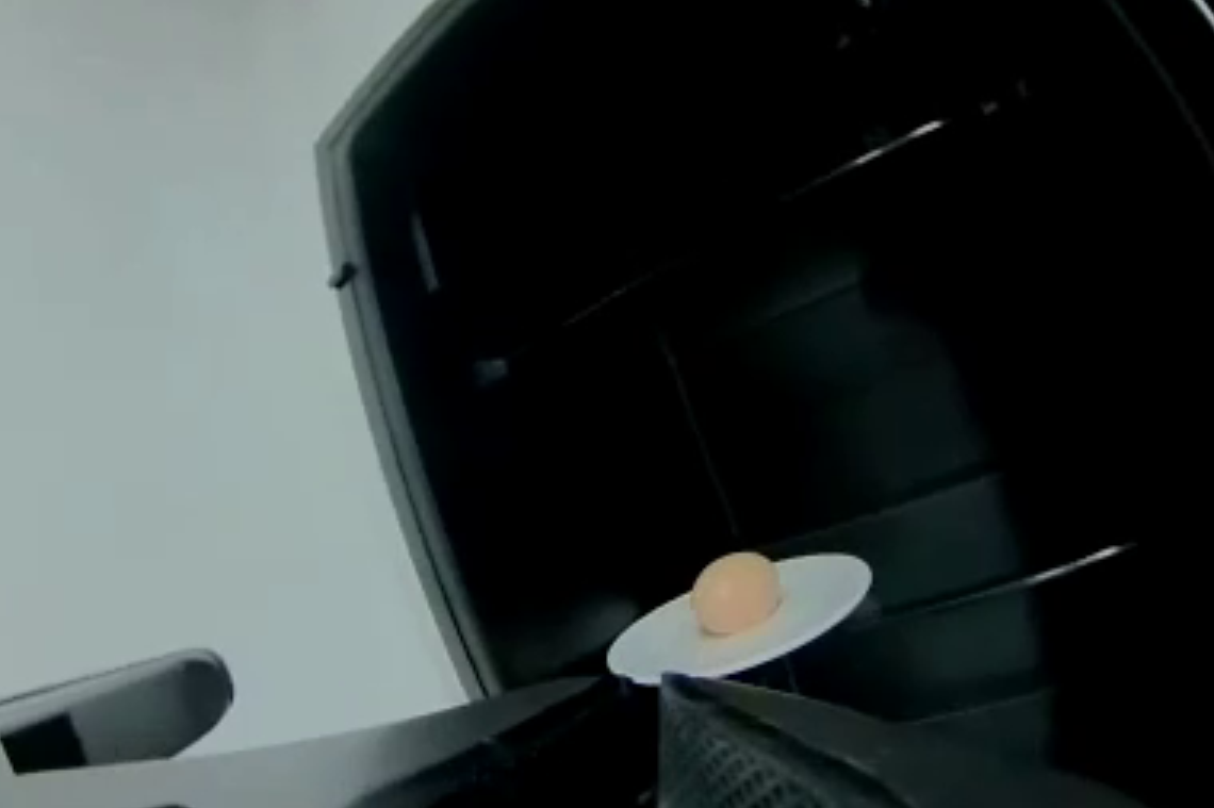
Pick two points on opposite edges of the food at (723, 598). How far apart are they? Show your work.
True span ≈ 4.9 cm
Endpoints: (693, 610), (777, 579)
Apparent span = sqrt((777 - 693)^2 + (610 - 579)^2) = 90 px
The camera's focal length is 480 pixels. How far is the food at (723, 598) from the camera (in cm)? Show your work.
Depth = focal length * true span / apparent span = 480 * 4.9 / 90 = 26.1 cm
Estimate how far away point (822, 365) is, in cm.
41.6
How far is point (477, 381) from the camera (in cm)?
28.2
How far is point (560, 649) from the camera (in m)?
0.263
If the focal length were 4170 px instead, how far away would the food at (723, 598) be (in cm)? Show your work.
Depth = focal length * true span / apparent span = 4170 * 4.9 / 90 = 227.0 cm
